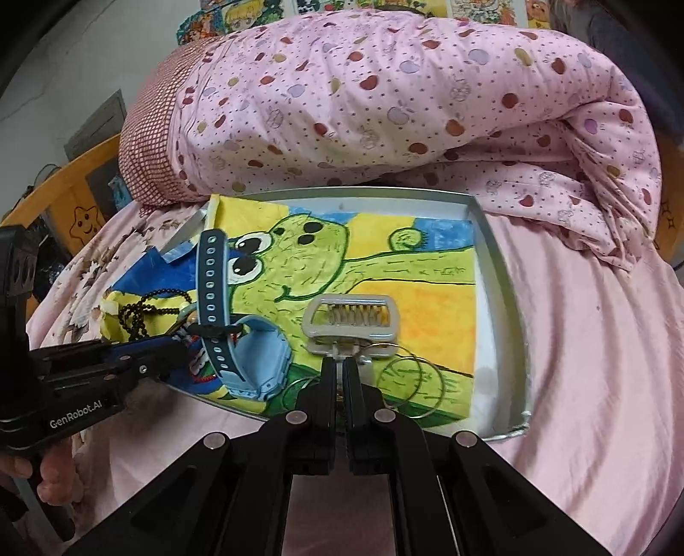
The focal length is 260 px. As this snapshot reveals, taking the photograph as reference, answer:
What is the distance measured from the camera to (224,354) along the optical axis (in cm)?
12.8

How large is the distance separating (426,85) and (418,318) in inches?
8.13

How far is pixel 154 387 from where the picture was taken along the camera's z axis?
6.87 inches

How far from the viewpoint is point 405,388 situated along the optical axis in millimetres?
157

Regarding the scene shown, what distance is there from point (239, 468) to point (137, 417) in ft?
0.572

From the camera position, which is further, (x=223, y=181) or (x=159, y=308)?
(x=223, y=181)

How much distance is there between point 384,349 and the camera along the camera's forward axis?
0.167 m

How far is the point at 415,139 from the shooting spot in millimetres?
215

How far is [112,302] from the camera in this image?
193 mm

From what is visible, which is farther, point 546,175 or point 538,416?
point 546,175

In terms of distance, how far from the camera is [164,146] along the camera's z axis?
0.291m

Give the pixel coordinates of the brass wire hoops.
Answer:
(406,376)

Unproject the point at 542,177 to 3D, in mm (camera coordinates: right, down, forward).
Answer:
(240, -141, 212)

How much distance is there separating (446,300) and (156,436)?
25.3 centimetres

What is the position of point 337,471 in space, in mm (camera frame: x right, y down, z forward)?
(0, 99, 126)

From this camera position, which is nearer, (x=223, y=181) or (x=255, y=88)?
(x=255, y=88)

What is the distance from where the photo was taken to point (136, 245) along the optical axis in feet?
1.146

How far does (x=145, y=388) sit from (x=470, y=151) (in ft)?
1.405
